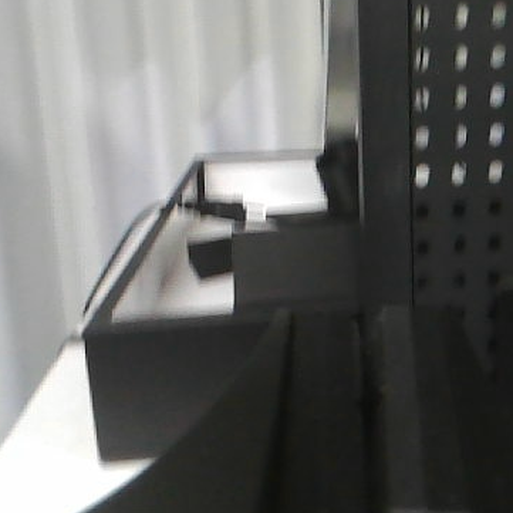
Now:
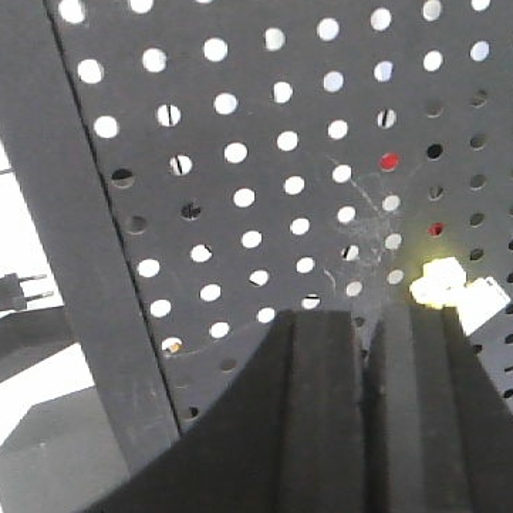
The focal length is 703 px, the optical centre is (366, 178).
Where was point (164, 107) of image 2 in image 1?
out of view
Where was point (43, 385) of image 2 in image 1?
hidden
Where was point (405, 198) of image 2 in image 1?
out of view
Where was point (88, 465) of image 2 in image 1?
[305, 254]
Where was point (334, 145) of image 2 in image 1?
out of view
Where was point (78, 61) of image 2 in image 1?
out of view
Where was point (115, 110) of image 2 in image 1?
out of view
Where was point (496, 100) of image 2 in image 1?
out of view
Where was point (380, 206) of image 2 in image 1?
out of view
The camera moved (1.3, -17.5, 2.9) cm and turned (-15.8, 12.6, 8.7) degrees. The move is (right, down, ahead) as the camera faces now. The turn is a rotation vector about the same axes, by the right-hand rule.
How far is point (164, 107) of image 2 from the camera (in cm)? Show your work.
Match in image 1: out of view, so can't triangulate
Depth by eye: about 19.4 cm
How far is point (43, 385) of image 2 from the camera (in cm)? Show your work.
Match in image 1: hidden, so can't triangulate
Depth by eye: about 45.7 cm
